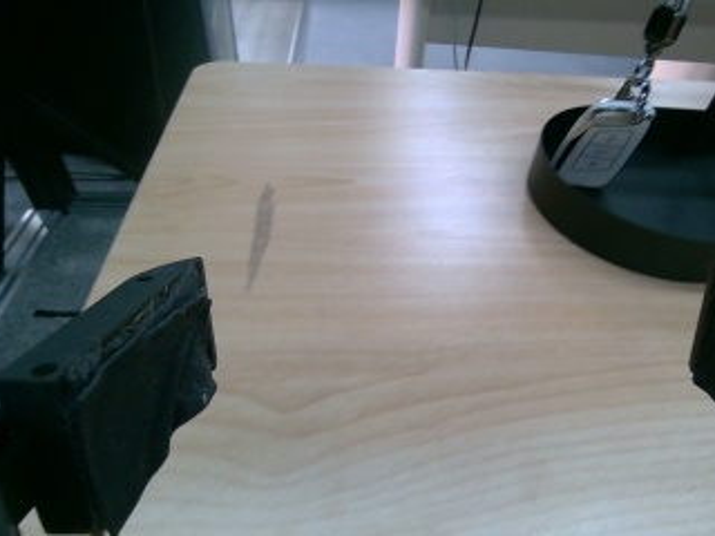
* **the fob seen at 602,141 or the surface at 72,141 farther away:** the surface at 72,141
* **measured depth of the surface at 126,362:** 6.8 cm
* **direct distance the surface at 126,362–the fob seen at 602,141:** 28.4 cm
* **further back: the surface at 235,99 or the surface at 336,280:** the surface at 235,99
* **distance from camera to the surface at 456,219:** 28.6 cm
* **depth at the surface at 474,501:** 16.7 cm
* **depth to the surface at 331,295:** 23.8 cm
